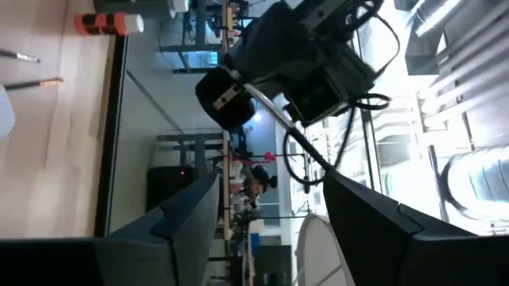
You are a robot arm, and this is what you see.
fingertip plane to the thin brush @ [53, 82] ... 27 cm
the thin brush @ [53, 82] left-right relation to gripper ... Left
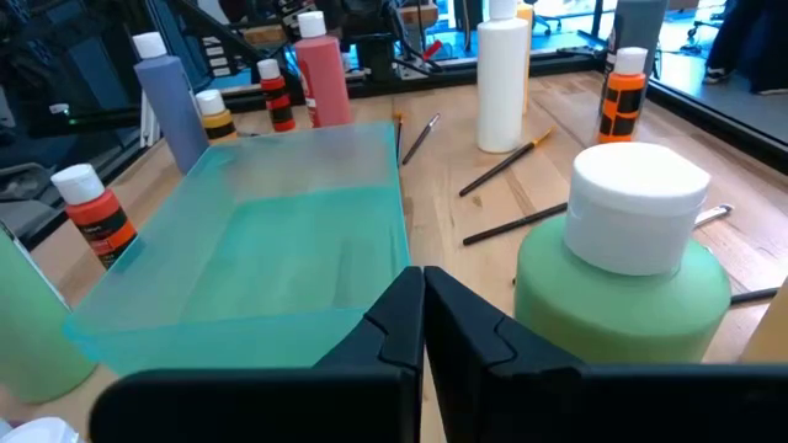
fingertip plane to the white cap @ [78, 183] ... 19 cm
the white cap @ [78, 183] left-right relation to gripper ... Left
